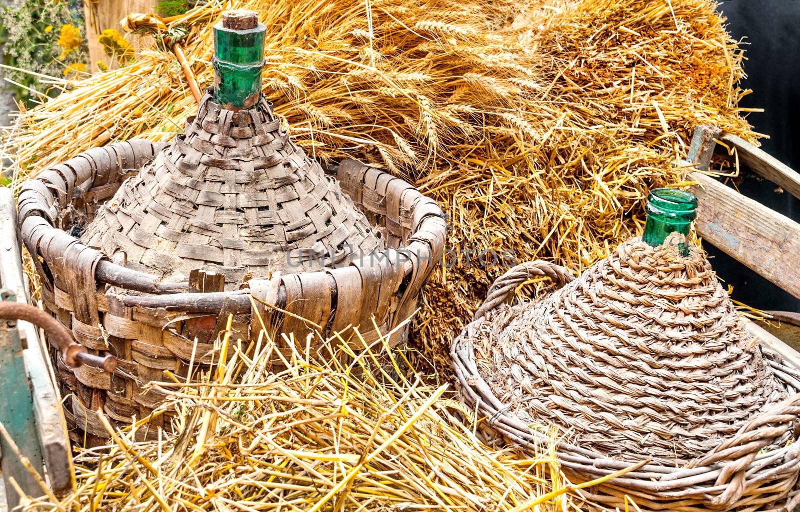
Q: I want the one farther from the camera, the woven straw cone cover near (x=630, y=357) or the woven wicker handle near (x=519, y=278). Answer in JSON.
A: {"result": "woven wicker handle"}
Q: Compute the real length of the green glass bottle neck near (x=238, y=66). Report lengths in cm. Answer in JSON.
A: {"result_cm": 11}
Q: How wide does the woven straw cone cover near (x=630, y=357) measure (cm)? Answer in JSON.
A: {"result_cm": 39}
Q: How wide is the green glass bottle neck near (x=238, y=66), so I know how far to open the claw (cm)? Answer in JSON.
A: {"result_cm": 7}
Q: From the image, estimate how long the wicker basket rim near (x=166, y=289) really is. Report lengths in cm. Answer in JSON.
A: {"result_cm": 54}
Q: What's the depth to the wicker basket rim near (x=166, y=289) (cm)? Answer in JSON.
A: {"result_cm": 141}
Q: how far between the wicker basket rim near (x=166, y=289) and the woven straw cone cover near (x=630, y=357)
Report lengths in cm. Answer in JSON.
A: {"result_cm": 60}
Q: distance from camera to the green glass bottle neck near (x=238, y=66) (cm)? Answer in JSON.
A: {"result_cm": 150}
